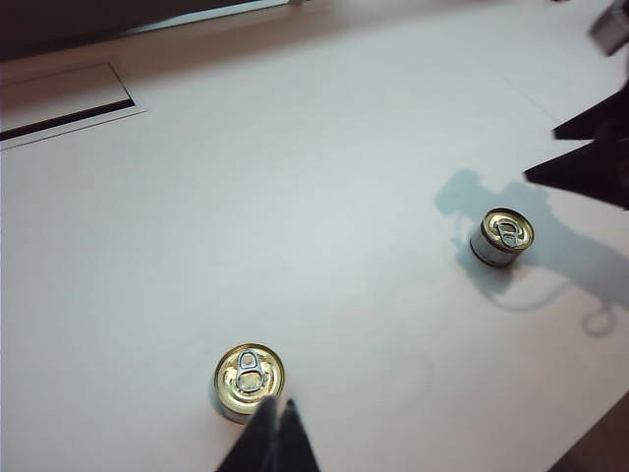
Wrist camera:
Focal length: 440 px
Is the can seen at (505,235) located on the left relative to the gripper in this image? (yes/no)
no
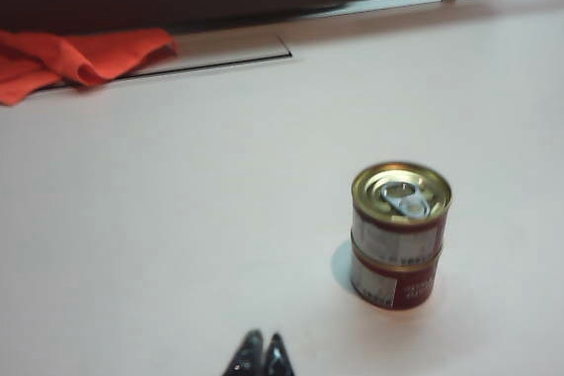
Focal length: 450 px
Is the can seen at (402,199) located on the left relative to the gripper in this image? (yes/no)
no
